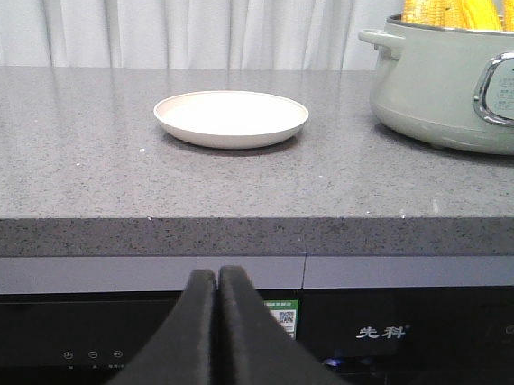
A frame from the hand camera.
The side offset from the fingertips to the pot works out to two hundred forty-seven millimetres to the right.
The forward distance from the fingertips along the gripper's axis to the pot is three hundred seventy-five millimetres.
